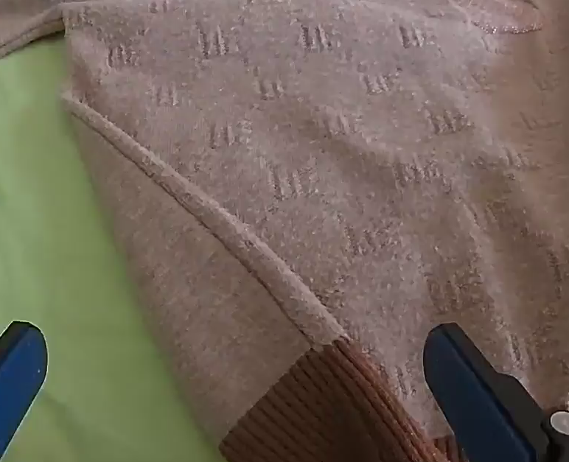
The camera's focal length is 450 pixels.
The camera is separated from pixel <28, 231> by 23 cm.
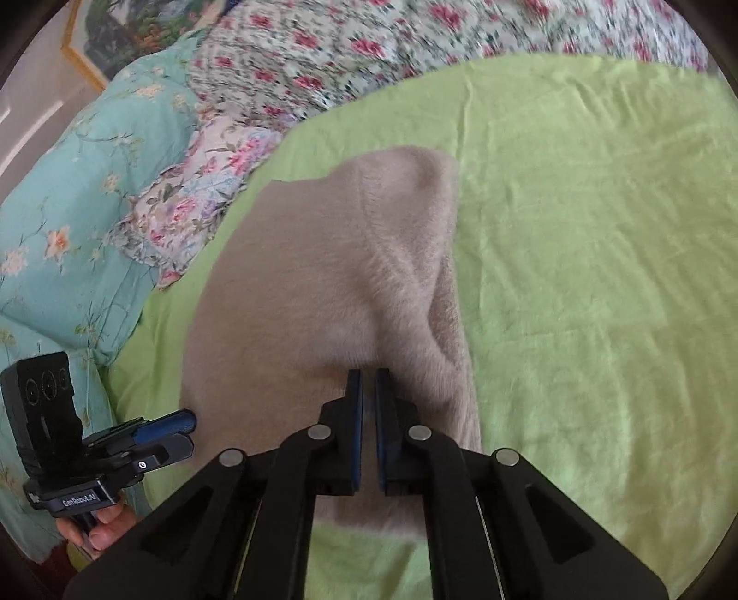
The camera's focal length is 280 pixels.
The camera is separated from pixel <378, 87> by 40 cm.
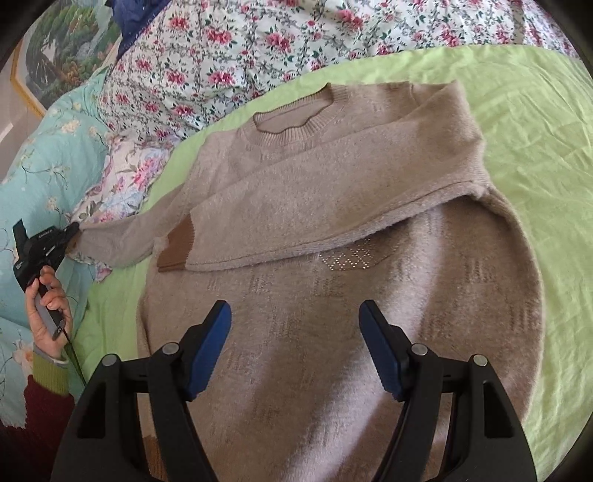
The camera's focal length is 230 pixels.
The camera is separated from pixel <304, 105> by 31 cm.
